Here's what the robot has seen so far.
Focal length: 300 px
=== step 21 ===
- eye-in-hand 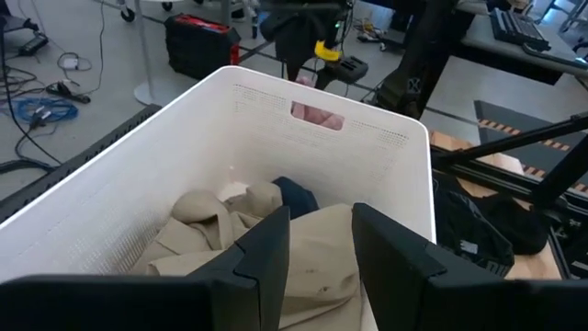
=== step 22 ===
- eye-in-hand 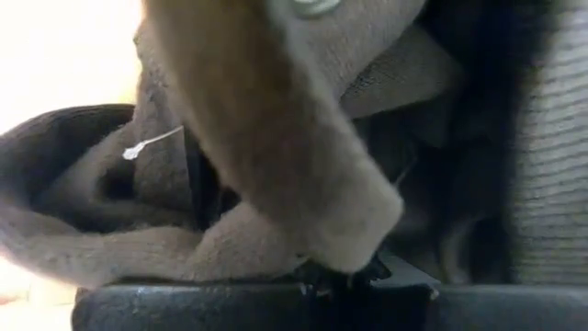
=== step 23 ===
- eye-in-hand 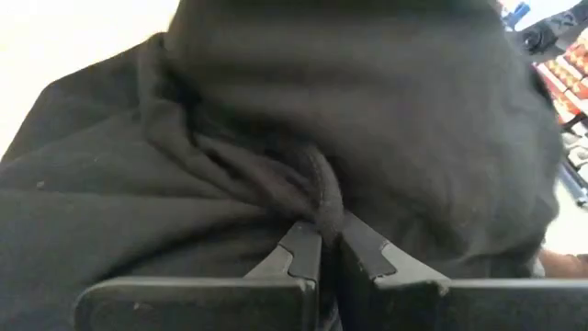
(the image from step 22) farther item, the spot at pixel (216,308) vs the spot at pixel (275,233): the spot at pixel (275,233)
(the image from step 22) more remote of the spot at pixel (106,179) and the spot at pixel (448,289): the spot at pixel (106,179)
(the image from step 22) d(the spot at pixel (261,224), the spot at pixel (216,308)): 3cm
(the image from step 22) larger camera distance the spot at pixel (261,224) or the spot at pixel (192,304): the spot at pixel (261,224)
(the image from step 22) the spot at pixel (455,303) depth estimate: 3cm
